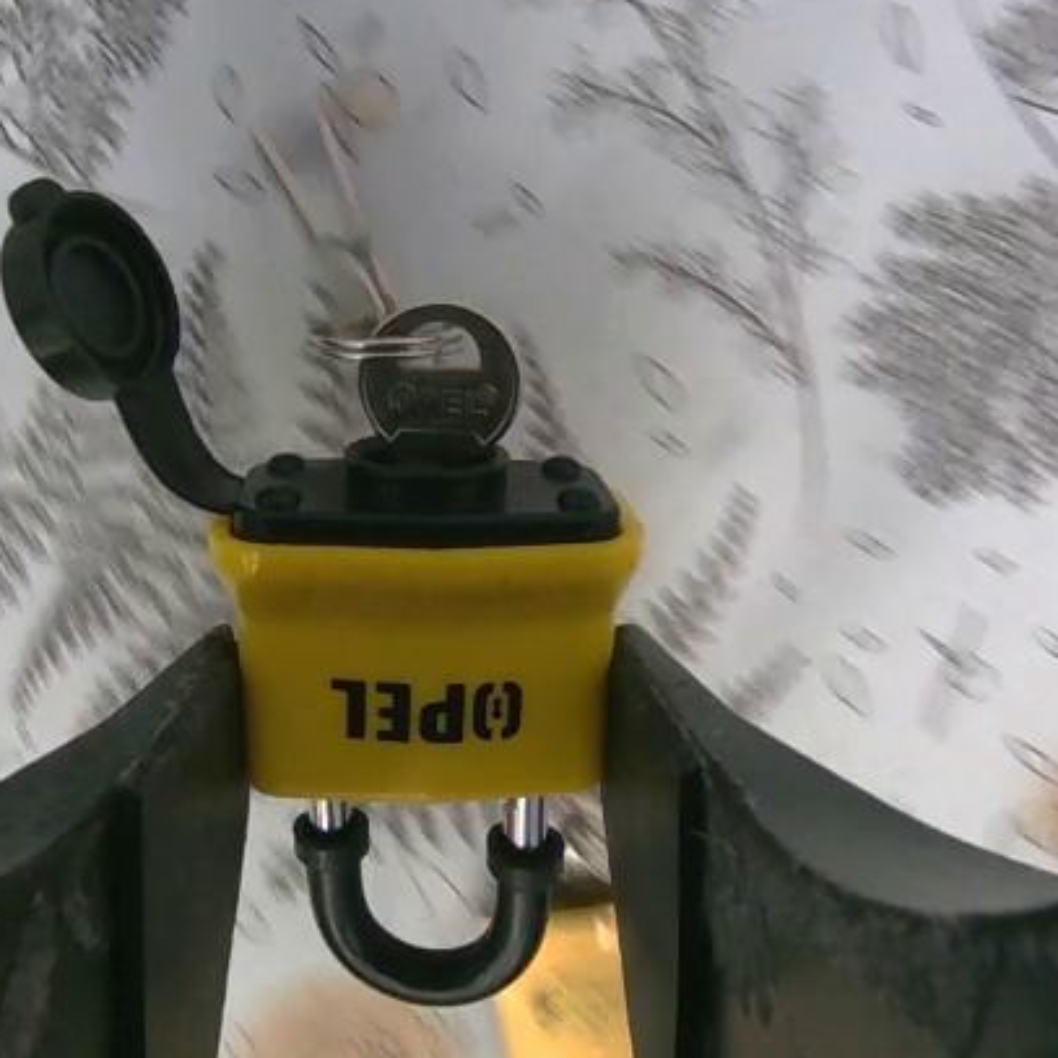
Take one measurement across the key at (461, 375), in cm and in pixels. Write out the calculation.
Physical size ~ 2.0 cm
Edge pixels: (360, 375), (518, 375)
Size in the image = 518 - 360 = 158 px
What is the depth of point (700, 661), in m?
0.180
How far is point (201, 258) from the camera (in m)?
0.160
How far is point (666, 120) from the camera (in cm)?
16.0
